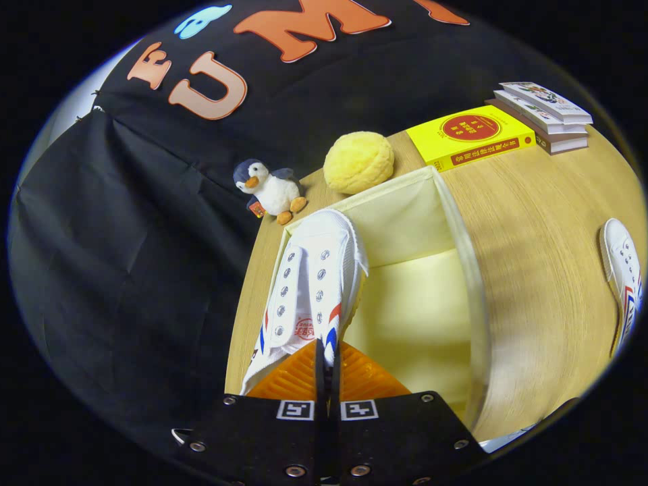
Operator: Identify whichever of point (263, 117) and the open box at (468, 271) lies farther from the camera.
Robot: point (263, 117)
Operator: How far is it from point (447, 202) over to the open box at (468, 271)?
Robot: about 6.3 centimetres
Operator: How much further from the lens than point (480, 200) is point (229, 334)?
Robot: about 54.2 centimetres
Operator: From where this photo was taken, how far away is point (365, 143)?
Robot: about 39.7 centimetres
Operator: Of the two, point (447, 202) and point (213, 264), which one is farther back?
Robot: point (213, 264)
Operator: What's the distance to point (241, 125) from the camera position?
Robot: about 68.7 centimetres
